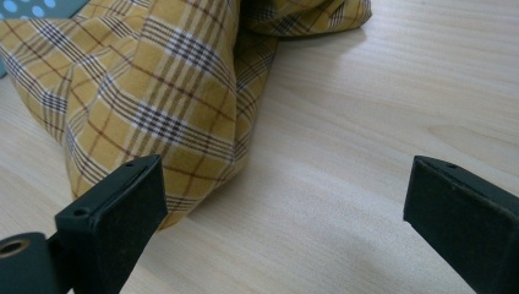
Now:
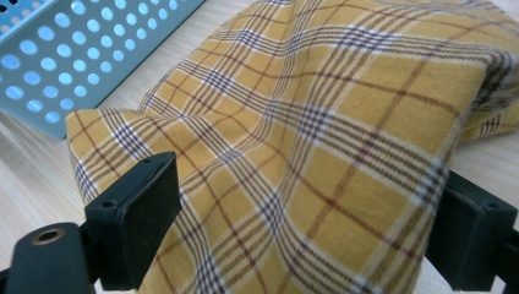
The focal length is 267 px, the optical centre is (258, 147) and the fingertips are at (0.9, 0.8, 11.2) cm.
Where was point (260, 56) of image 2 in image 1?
out of view
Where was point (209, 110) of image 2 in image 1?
[123, 16]
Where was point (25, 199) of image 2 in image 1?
out of view
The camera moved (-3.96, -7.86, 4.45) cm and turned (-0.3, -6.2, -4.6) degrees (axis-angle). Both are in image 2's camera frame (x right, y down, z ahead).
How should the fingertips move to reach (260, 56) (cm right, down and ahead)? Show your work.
In image 1: out of view, so can't triangulate
Estimated depth ≈ 14.9 cm
Right of the camera = (x - centre x) · depth / focal length = (260 - 258) · 14.9 / 267 = 0.1 cm
Down from the camera = (y - centre y) · depth / focal length = (56 - 147) · 14.9 / 267 = -5.1 cm
Offset = (right, down, depth) - fingertips = (0.1, -5.1, 14.9) - (0.9, 0.8, 11.2) = (-0.8, -5.9, 3.7) cm
Between the fingers? no
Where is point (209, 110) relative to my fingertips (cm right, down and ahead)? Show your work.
In image 1: (123, 16)
Lens distortion: small
Corrected for the turn = (123, 16) rotated by (0.3, 6.2, 4.6) degrees = (168, 11)
Disparity in y = 11 - 110 = -99 px
Pixels from centre = 11 - 147 = -136 px
Depth = (focal length · move down - pixels from centre · move ahead) / disparity = (267 · (-7.86) - (-136) · 4.45) / (-99) = (-2098.62 - (-605.2)) / (-99) = -1493.42 / (-99) = 15.1 cm
Right of the camera = (x - centre x) · depth / focal length = (209 - 258) · 15.1 / 267 = -2.8 cm
Down from the camera = (y - centre y) · depth / focal length = (110 - 147) · 15.1 / 267 = -2.1 cm
Offset = (right, down, depth) - fingertips = (-2.8, -2.1, 15.1) - (0.9, 0.8, 11.2) = (-3.7, -2.9, 3.9) cm
Between the fingers? no
